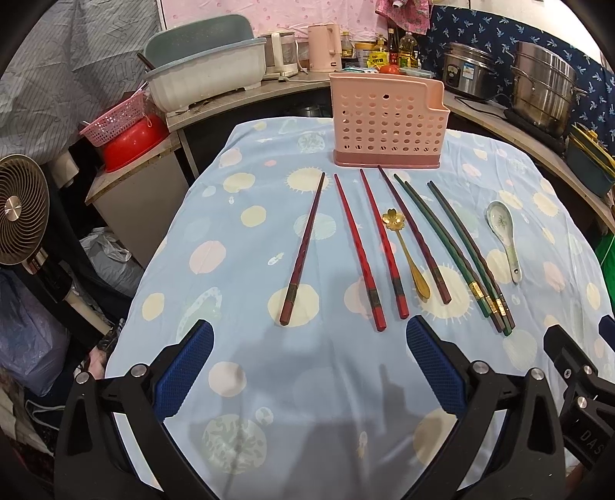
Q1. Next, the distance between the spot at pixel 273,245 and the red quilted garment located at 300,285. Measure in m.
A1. no red quilted garment in view

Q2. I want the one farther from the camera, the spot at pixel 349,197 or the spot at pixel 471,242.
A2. spot at pixel 349,197

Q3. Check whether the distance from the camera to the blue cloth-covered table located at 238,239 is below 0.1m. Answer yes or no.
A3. no

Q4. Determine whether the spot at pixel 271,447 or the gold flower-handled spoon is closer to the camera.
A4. spot at pixel 271,447

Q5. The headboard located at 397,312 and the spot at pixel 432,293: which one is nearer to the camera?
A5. not visible

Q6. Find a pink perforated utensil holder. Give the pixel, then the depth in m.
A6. 386,123, 0.298m

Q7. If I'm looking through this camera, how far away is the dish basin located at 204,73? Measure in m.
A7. 0.513

